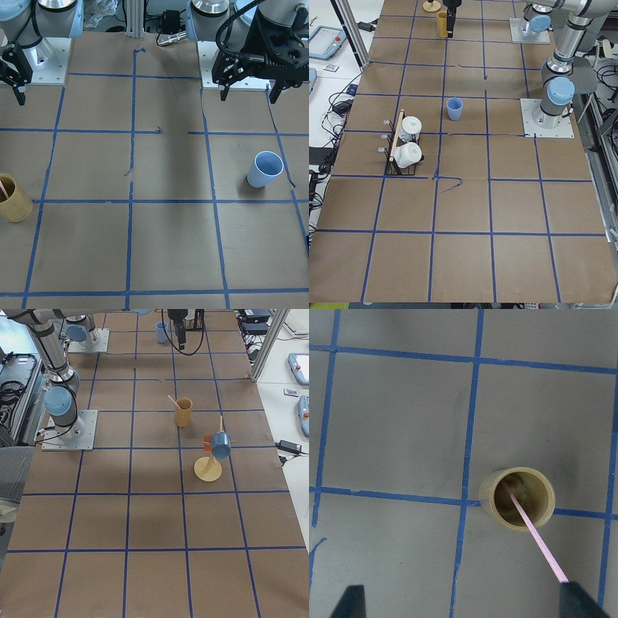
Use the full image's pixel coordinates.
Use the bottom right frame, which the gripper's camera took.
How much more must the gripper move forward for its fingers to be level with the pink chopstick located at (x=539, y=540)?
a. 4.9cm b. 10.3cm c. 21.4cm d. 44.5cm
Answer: c. 21.4cm
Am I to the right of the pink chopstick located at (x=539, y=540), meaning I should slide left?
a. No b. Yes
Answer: a. No
